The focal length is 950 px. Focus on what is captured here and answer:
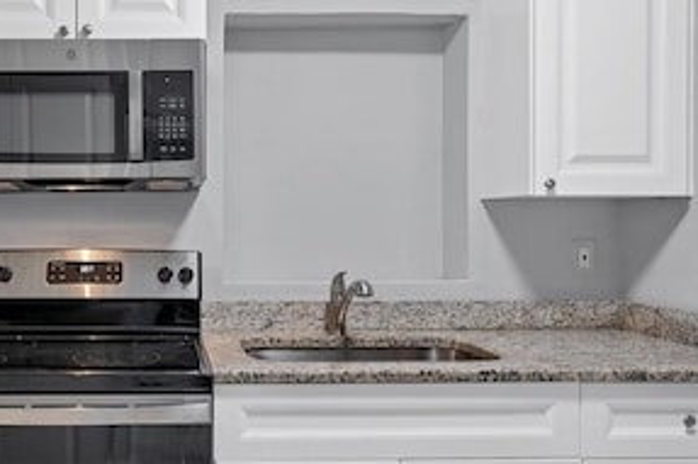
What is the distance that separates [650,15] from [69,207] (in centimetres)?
174

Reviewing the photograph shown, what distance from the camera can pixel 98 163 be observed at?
2449mm

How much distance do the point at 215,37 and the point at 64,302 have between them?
0.94 meters

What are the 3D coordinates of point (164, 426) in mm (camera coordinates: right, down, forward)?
(-418, 440, 2112)

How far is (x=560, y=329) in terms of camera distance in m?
3.12

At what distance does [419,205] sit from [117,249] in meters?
1.00

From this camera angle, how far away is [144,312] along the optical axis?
2.73 m

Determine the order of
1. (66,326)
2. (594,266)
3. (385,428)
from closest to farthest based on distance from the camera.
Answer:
(385,428) < (66,326) < (594,266)

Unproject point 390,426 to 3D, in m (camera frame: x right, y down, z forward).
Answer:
(0.09, 0.45, 2.26)

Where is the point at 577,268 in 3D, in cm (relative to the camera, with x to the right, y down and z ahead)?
(70, 11, 318)

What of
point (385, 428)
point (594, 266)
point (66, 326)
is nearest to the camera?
point (385, 428)

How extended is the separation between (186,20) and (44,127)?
48 cm

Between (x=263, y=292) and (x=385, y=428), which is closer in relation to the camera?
(x=385, y=428)

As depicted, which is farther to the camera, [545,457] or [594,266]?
[594,266]

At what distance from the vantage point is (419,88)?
3.20 metres

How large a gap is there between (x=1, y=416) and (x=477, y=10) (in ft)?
6.26

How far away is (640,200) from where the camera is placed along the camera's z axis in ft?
10.1

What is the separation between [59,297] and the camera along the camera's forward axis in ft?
8.83

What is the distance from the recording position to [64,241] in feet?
9.32

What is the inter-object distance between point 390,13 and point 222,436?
1488 millimetres

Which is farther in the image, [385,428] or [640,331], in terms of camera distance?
[640,331]

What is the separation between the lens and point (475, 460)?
2.29 m

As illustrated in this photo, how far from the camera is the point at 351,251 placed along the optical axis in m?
3.13
